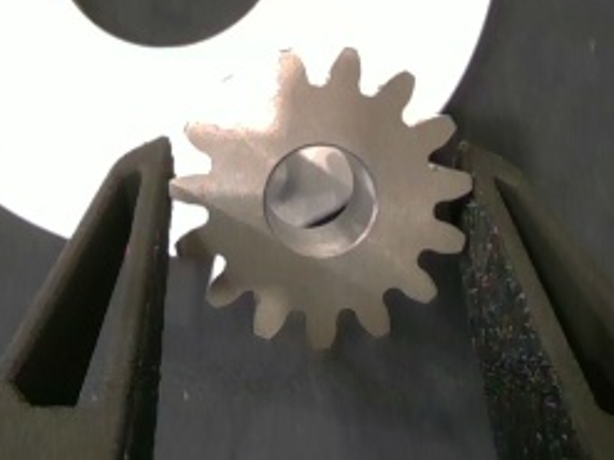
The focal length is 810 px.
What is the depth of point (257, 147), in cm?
10.7
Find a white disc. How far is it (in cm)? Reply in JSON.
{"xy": [36, 95], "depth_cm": 17.5}
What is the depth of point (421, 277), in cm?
10.8
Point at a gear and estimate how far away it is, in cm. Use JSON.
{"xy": [334, 232], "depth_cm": 11.3}
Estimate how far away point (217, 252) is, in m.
0.108
